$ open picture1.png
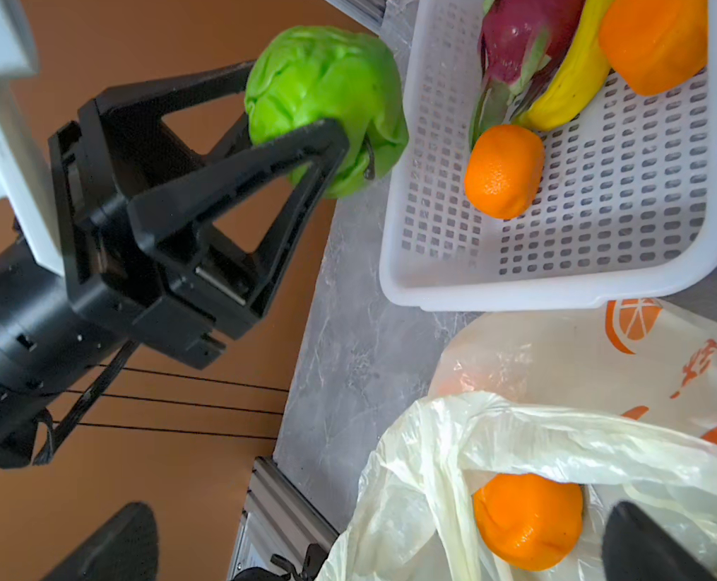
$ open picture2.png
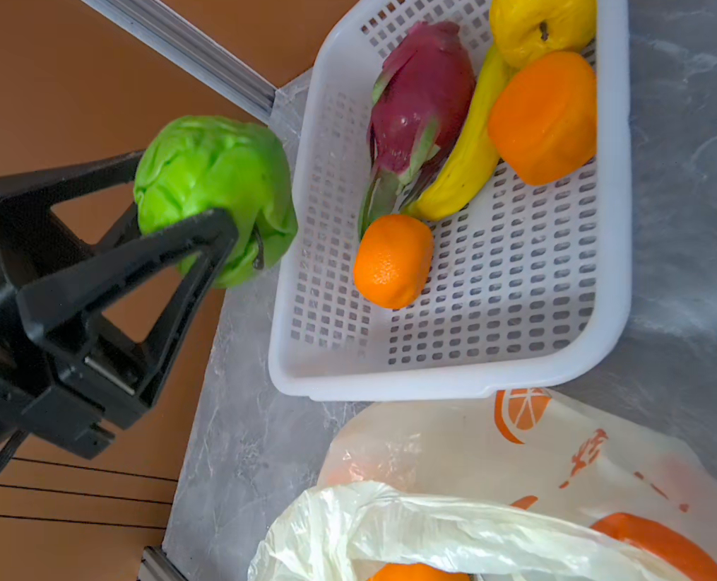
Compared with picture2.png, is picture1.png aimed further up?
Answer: no
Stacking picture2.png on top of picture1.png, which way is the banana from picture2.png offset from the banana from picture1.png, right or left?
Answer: left
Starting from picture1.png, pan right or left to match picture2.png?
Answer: right
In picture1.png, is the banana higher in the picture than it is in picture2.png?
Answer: yes
